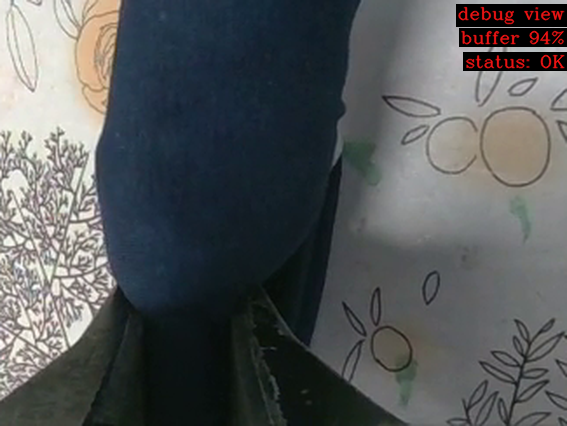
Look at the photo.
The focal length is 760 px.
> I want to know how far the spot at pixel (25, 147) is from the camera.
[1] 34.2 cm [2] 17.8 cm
2
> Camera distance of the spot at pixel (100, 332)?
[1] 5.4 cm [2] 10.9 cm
2
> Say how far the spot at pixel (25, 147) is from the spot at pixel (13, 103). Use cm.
1.1 cm
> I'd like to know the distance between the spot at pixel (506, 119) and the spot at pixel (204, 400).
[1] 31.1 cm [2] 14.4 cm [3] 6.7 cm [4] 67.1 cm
3
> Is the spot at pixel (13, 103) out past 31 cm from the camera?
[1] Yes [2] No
2
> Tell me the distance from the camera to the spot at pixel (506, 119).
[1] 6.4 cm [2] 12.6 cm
2
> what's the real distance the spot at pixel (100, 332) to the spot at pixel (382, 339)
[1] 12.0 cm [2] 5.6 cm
2
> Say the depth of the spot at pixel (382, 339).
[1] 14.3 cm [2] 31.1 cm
1
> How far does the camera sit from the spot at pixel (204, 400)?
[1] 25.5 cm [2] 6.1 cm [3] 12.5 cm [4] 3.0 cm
3
